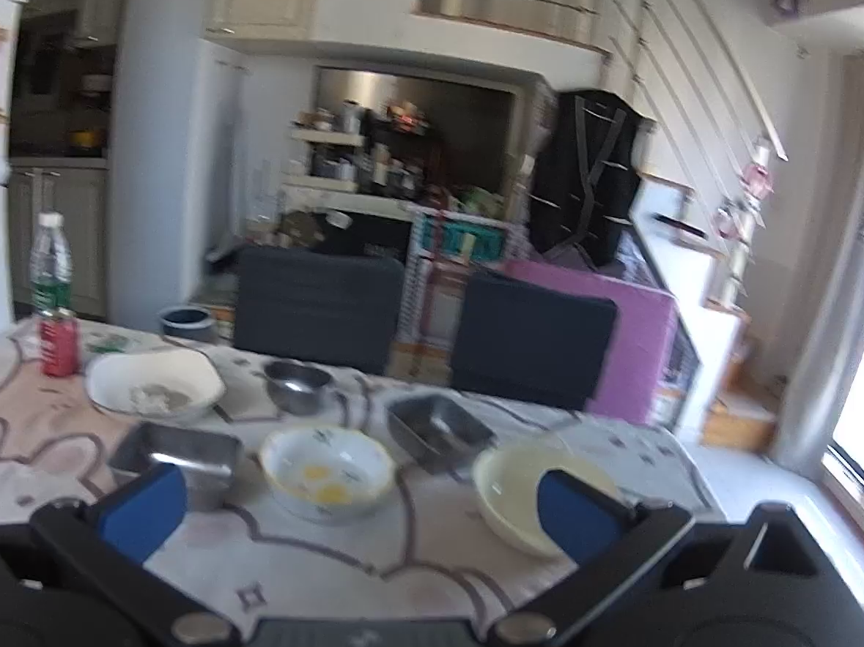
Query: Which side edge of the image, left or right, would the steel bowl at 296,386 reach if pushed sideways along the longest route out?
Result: right
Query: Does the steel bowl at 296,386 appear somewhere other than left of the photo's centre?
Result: no
